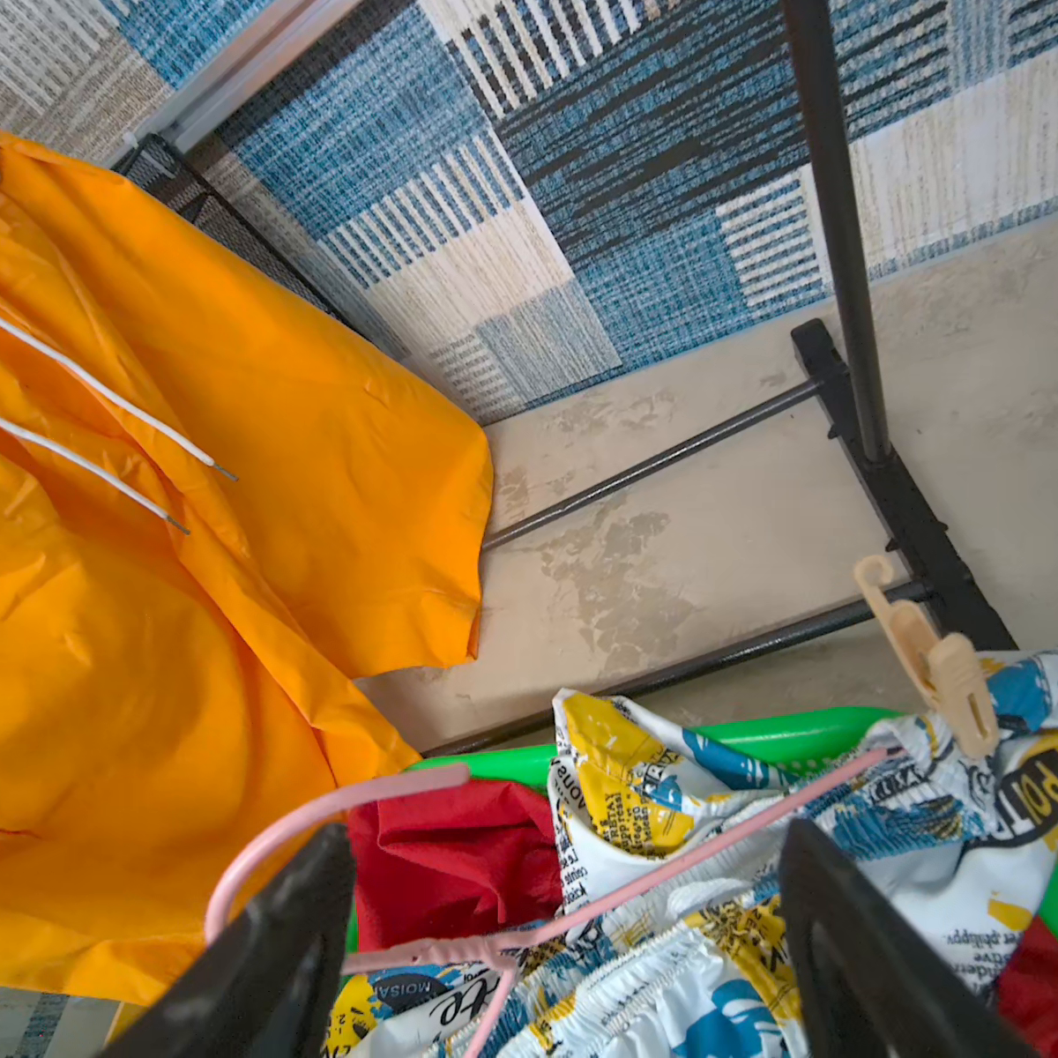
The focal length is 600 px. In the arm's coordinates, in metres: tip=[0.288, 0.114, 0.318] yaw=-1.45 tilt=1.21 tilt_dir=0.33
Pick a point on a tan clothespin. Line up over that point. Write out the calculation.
Tan clothespin: at (971, 718)
Spot straight below the gripper: (864, 993)
Gap right in the image ≈ 0.076 m
Gap up in the image ≈ 0.062 m
Image right, in the arm's axes = (cos(yaw), sin(yaw)) = (cos(-1.45), sin(-1.45)) = (0.121, -0.993)
Image up, in the arm's axes = (-sin(yaw), cos(yaw)) = (0.993, 0.121)
Move = gap right × image right + gap up × image up = 0.076 × (0.121, -0.993) + 0.062 × (0.993, 0.121) = (0.071, -0.068) m
Goal = tip + move = (0.288, 0.114) + (0.071, -0.068) = (0.359, 0.046) m
Length of the move = √(0.071² + (-0.068)²) = 0.098 m
Lined up before moving (within 0.02 m)? 0.098 ≥ 0.02, so no
